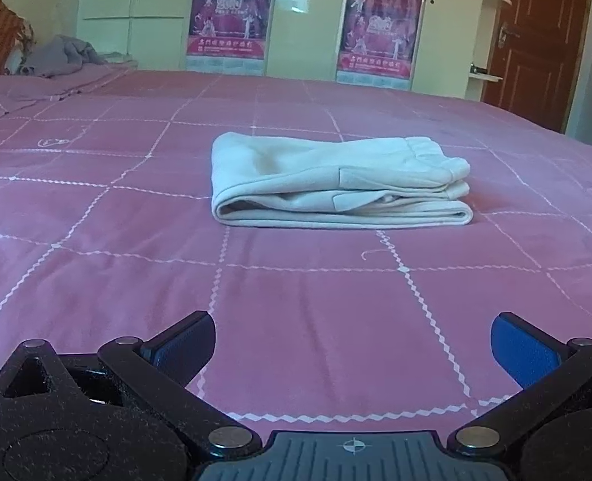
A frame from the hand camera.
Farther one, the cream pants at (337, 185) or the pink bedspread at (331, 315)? The cream pants is further away.
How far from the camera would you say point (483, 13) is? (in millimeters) Depth: 2336 mm.
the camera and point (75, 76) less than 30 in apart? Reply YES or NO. NO
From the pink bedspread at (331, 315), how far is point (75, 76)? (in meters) Straight line: 1.308 m.
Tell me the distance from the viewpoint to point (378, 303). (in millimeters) About 364 mm from the camera.
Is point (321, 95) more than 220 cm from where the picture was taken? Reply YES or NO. NO
